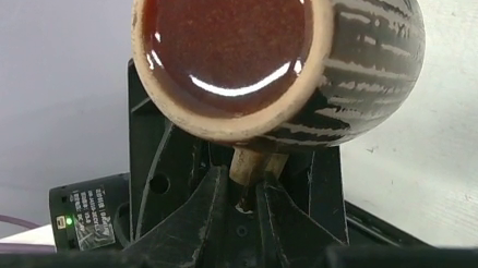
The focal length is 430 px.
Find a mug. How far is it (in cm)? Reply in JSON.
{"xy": [278, 36], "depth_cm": 9.5}
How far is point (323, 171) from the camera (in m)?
0.20
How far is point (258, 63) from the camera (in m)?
0.10
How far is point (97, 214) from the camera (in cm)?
25.5
